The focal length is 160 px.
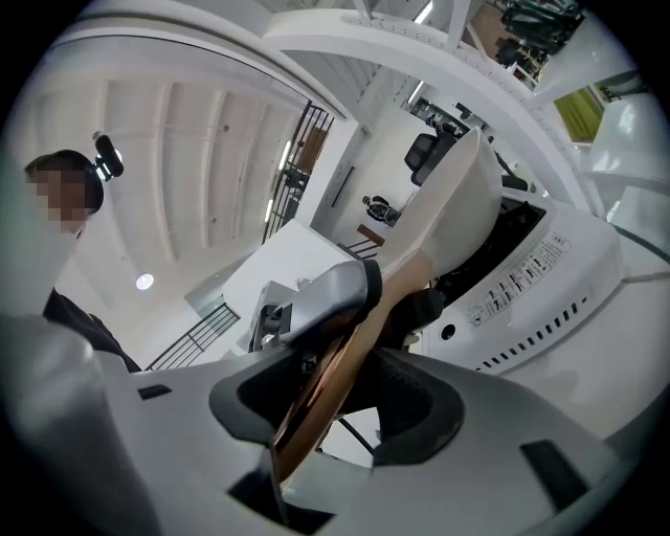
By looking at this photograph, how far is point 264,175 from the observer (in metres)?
5.756

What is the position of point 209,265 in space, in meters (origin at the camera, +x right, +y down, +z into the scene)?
(-4.993, -0.185, 5.307)

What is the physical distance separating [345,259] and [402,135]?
3494 mm

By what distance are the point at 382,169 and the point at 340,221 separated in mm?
1832

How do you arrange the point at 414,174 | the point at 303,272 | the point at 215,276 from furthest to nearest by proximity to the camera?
the point at 215,276
the point at 303,272
the point at 414,174

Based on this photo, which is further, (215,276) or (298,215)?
(215,276)

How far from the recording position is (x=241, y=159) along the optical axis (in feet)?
14.473

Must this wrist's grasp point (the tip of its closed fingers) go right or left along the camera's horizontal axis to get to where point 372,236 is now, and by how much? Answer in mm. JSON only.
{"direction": "right", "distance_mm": 773}

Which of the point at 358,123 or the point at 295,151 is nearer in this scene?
the point at 358,123

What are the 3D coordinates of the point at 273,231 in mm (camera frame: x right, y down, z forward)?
(-1929, -1186, 4656)

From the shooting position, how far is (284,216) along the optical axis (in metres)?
4.285

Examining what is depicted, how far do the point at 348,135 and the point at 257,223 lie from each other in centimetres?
636.1

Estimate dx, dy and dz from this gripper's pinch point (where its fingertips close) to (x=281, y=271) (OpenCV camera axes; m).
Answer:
(-0.956, -0.024, 2.588)

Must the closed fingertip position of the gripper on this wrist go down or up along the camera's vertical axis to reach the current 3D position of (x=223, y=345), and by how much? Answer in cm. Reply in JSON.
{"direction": "down", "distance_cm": 212.9}

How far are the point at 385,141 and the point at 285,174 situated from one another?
8.684ft

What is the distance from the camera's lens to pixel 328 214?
453.4cm

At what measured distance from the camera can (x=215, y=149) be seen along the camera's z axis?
132.99 inches

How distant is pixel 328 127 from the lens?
2676 millimetres

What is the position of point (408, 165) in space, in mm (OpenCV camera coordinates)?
(625, -894, 1143)

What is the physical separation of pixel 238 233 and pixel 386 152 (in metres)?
6.828

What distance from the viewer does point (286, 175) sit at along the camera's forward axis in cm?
361.7

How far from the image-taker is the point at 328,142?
2692mm

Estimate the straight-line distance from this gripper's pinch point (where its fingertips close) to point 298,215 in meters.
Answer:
4.049

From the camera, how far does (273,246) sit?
2.513 meters

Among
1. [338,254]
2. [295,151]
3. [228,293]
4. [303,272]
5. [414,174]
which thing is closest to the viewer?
[414,174]

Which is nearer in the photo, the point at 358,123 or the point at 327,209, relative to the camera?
the point at 358,123

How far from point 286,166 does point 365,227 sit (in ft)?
8.282
